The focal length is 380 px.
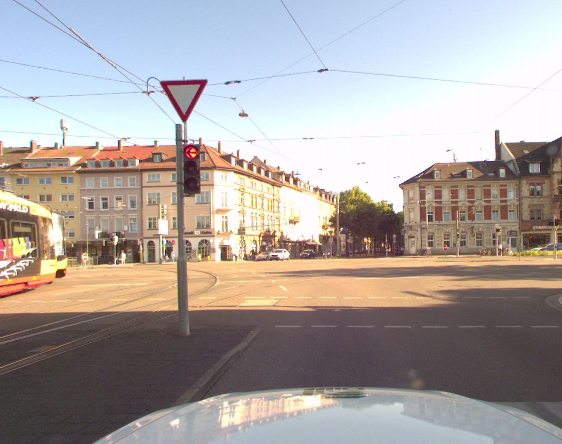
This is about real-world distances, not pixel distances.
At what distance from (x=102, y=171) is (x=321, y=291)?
58817 millimetres

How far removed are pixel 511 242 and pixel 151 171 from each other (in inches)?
2221

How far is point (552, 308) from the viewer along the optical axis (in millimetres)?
8009

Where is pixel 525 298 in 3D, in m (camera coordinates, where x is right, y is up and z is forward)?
(6.74, -2.07, 9.45)

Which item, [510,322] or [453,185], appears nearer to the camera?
[510,322]

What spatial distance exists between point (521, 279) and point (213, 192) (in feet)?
166

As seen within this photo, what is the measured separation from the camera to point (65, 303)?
11.4 m

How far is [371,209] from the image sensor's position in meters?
67.9

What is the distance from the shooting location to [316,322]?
23.7 feet

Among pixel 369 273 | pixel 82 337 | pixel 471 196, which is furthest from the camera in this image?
pixel 471 196

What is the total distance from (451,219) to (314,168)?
43067 mm

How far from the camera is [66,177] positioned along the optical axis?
63982 mm

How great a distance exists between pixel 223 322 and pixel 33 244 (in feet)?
33.8

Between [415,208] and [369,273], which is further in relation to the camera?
[415,208]

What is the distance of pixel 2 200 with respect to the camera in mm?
12730

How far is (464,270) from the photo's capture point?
19666 millimetres

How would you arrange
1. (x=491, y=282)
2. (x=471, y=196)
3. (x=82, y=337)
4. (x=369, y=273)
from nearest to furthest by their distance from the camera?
(x=82, y=337)
(x=491, y=282)
(x=369, y=273)
(x=471, y=196)

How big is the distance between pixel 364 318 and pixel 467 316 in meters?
2.21

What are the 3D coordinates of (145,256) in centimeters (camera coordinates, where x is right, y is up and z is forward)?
(-2047, -547, 6124)

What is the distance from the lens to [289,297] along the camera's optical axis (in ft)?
34.9

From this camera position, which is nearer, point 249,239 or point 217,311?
point 217,311

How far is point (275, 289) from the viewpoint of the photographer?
1264 cm

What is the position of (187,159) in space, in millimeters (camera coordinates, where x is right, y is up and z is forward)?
(-1495, 1021, 6620)
